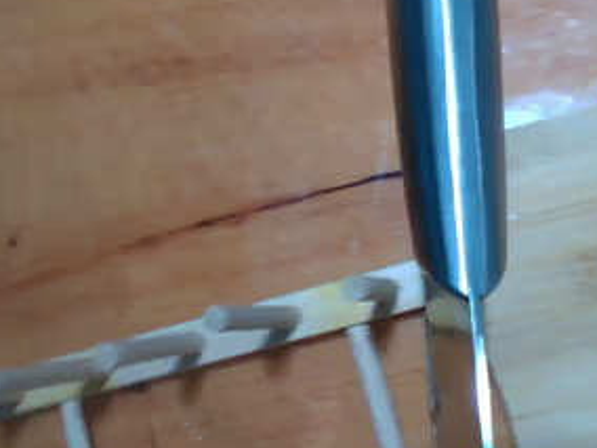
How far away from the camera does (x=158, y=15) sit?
42.2 centimetres

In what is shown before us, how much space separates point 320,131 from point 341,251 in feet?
0.170

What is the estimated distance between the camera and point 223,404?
388 millimetres

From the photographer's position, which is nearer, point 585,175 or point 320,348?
point 585,175

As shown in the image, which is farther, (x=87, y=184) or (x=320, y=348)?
(x=87, y=184)

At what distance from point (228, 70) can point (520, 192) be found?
136 millimetres

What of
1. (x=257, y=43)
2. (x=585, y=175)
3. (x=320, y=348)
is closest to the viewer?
(x=585, y=175)

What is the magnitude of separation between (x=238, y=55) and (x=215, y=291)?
102mm

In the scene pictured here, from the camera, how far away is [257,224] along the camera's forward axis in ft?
1.309

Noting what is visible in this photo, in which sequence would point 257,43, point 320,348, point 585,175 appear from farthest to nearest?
point 257,43
point 320,348
point 585,175

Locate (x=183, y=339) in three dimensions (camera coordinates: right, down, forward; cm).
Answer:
(-4.6, 4.7, 38.3)

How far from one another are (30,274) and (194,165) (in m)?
0.086

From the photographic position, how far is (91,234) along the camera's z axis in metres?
0.412

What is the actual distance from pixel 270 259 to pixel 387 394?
0.242 feet

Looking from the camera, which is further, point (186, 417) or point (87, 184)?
point (87, 184)

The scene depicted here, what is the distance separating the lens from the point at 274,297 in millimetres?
393

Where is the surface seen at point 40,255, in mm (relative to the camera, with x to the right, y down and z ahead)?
(-112, 14, 414)

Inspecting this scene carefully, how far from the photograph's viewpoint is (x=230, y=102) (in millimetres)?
410

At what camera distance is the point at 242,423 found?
38.6cm

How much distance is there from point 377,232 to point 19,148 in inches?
6.46

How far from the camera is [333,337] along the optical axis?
385 mm

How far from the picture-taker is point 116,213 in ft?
1.348

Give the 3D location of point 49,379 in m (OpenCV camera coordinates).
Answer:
(-0.103, 0.064, 0.390)
